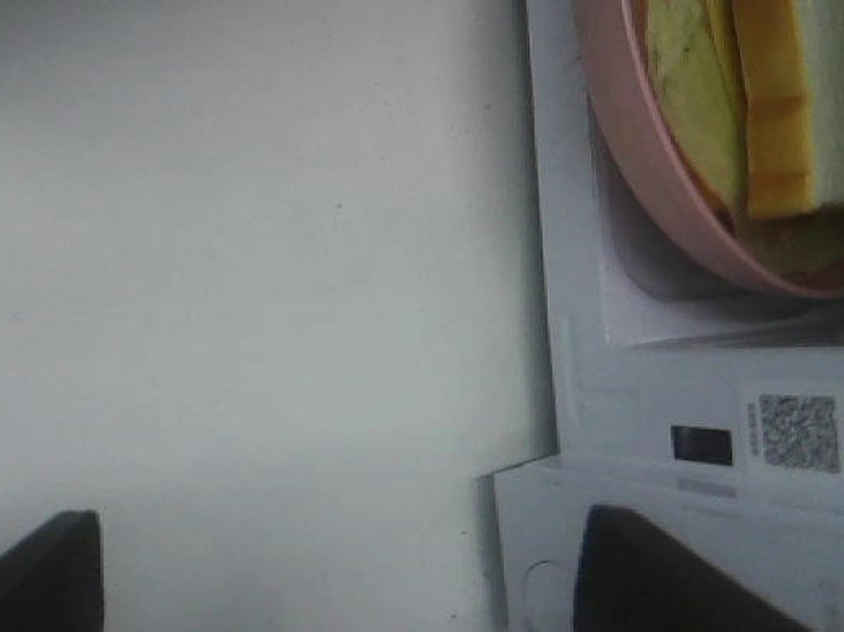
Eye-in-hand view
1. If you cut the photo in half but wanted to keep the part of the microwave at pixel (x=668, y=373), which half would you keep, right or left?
right
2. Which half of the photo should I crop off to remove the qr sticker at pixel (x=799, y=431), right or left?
right
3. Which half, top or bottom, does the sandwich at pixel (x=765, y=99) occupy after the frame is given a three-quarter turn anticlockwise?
bottom
